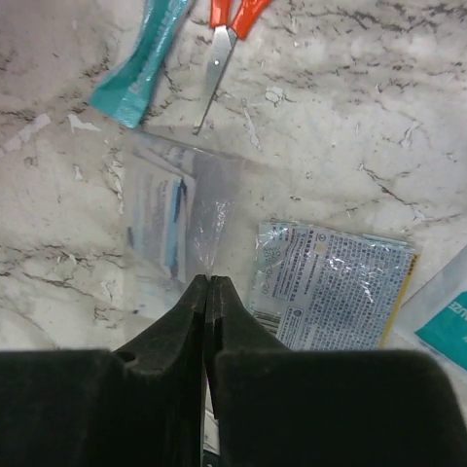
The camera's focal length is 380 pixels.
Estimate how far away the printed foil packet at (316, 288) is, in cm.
17.6
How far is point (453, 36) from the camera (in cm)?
14.2
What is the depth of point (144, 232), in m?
0.200
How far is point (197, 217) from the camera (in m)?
0.188
